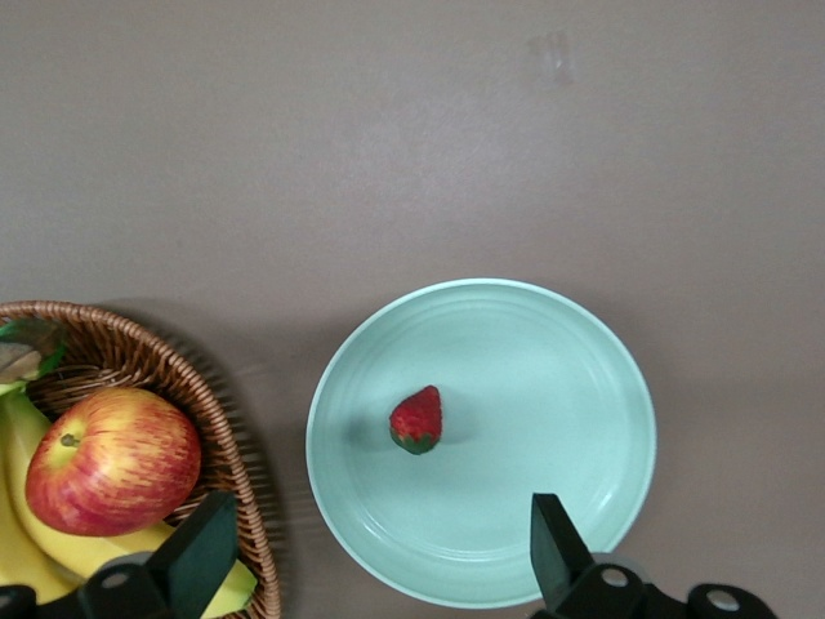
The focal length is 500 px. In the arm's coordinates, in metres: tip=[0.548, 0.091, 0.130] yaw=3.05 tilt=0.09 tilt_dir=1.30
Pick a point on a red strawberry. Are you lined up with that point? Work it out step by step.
Red strawberry: pixel (417, 418)
Spot straight below the gripper: (402, 380)
Offset right in the image ≈ 0.008 m
Offset up in the image ≈ -0.012 m
Image right, in the arm's axes = (cos(yaw), sin(yaw)) = (cos(3.05), sin(3.05)) = (-0.996, 0.091)
Image up, in the arm's axes = (-sin(yaw), cos(yaw)) = (-0.091, -0.996)
Move = offset right · image right + offset up · image up = 0.008 · (-0.996, 0.091) + (-0.012) · (-0.091, -0.996) = (-0.007, 0.013) m
Target = tip + move = (0.548, 0.091) + (-0.007, 0.013) = (0.541, 0.104) m
Length of the move = √((-0.007)² + 0.013²) = 0.015 m
Lined up (within 0.02 m)? 0.015 < 0.02, so yes
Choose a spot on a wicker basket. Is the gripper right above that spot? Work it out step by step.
Wicker basket: pixel (110, 351)
Spot straight below the gripper: (402, 380)
Offset right in the image ≈ -0.165 m
Offset up in the image ≈ 0.024 m
Image right, in the arm's axes = (cos(yaw), sin(yaw)) = (cos(3.05), sin(3.05)) = (-0.996, 0.091)
Image up, in the arm's axes = (-sin(yaw), cos(yaw)) = (-0.091, -0.996)
Move = offset right · image right + offset up · image up = -0.165 · (-0.996, 0.091) + 0.024 · (-0.091, -0.996) = (0.162, -0.039) m
Target = tip + move = (0.548, 0.091) + (0.162, -0.039) = (0.710, 0.052) m
Length of the move = √(0.162² + (-0.039)²) = 0.167 m
Lined up (within 0.02 m)? 0.167 ≥ 0.02, so no
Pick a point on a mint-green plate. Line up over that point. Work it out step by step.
Mint-green plate: pixel (548, 409)
Spot straight below the gripper: (402, 380)
Offset right in the image ≈ 0.086 m
Offset up in the image ≈ -0.020 m
Image right, in the arm's axes = (cos(yaw), sin(yaw)) = (cos(3.05), sin(3.05)) = (-0.996, 0.091)
Image up, in the arm's axes = (-sin(yaw), cos(yaw)) = (-0.091, -0.996)
Move = offset right · image right + offset up · image up = 0.086 · (-0.996, 0.091) + (-0.020) · (-0.091, -0.996) = (-0.084, 0.028) m
Target = tip + move = (0.548, 0.091) + (-0.084, 0.028) = (0.464, 0.119) m
Length of the move = √((-0.084)² + 0.028²) = 0.089 m
Lined up before moving (within 0.02 m)? 0.089 ≥ 0.02, so no
